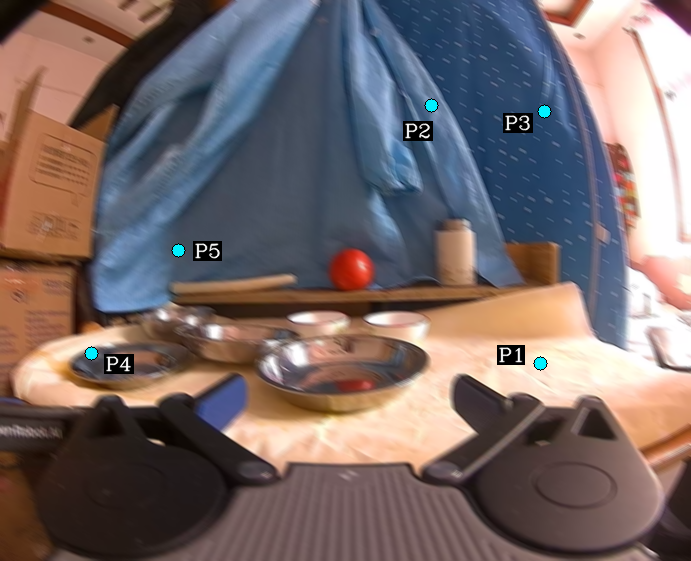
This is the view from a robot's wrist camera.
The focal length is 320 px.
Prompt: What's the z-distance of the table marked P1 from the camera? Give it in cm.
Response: 31.1

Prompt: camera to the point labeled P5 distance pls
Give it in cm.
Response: 54.0

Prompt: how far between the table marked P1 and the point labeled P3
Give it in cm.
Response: 48.8

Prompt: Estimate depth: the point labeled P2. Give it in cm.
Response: 48.4

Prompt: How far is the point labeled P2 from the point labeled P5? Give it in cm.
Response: 53.9

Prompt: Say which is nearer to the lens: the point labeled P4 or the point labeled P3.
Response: point labeled P4

